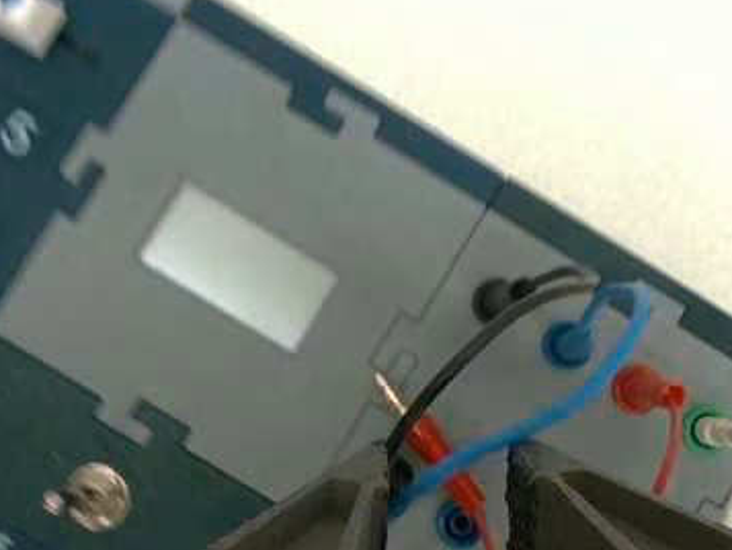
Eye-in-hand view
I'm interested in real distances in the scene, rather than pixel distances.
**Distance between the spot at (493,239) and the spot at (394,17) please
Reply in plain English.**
The estimated distance from the spot at (394,17) to the spot at (493,239) is 0.127 m.

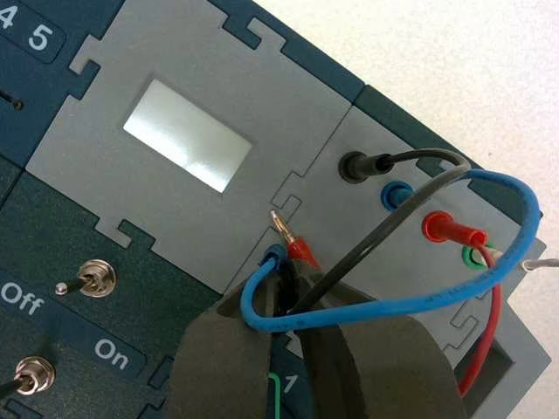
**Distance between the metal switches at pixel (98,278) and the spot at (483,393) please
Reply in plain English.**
The estimated distance from the spot at (483,393) to the metal switches at pixel (98,278) is 0.186 m.

